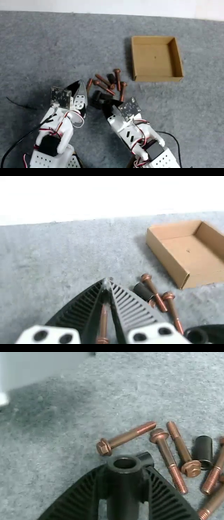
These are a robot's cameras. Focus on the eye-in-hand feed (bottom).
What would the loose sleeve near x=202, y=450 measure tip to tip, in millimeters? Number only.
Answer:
36
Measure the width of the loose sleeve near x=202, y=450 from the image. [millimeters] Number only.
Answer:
22
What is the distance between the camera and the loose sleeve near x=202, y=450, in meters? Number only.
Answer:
0.22
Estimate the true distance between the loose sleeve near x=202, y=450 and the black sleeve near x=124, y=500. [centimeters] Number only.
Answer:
13
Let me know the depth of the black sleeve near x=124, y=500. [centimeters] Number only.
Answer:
12
